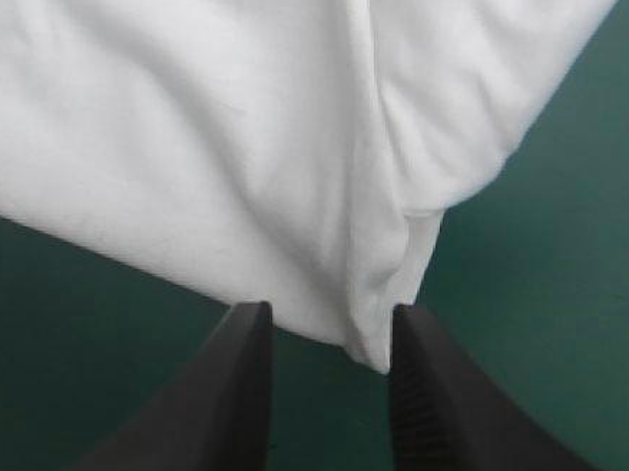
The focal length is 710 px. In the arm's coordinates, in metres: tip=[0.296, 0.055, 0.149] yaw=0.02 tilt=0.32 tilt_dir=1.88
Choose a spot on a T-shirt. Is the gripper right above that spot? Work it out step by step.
T-shirt: at (151, 73)
Spot straight below the gripper: (350, 273)
Gap right in the picture ≈ -0.054 m
Gap up in the picture ≈ 0.052 m
Picture right, in the arm's axes = (cos(yaw), sin(yaw)) = (cos(0.02), sin(0.02)) = (1.000, 0.020)
Picture up, in the arm's axes = (-sin(yaw), cos(yaw)) = (-0.020, 1.000)
Move = gap right * picture right + gap up * picture up = -0.054 * (1.000, 0.020) + 0.052 * (-0.020, 1.000) = (-0.055, 0.051) m
Target = tip + move = (0.296, 0.055) + (-0.055, 0.051) = (0.241, 0.106) m
Length of the move = sqrt((-0.055)^2 + 0.051^2) = 0.075 m
Lined up (within 0.02 m)? 0.075 >= 0.02, so no
